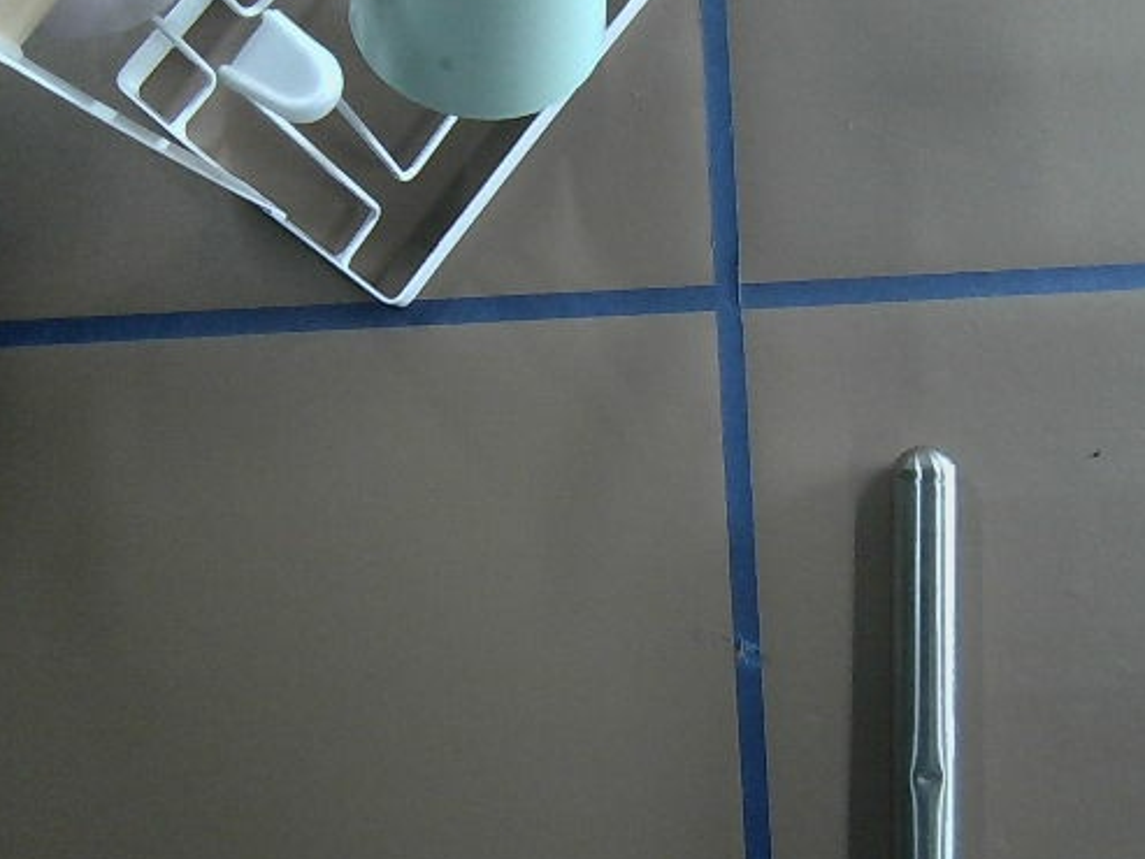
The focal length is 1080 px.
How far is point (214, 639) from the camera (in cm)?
40.0
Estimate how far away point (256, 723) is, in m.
0.400
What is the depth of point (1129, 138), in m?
0.411
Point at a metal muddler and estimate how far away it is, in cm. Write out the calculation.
Pixel: (925, 484)
Edge pixels: (895, 706), (955, 706)
Size in pixels = 955 − 895 = 60 px
Actual size ≈ 2.2 cm
Depth = focal length × actual size / size in pixels = 1080 × 2.2 / 60 = 39.6 cm
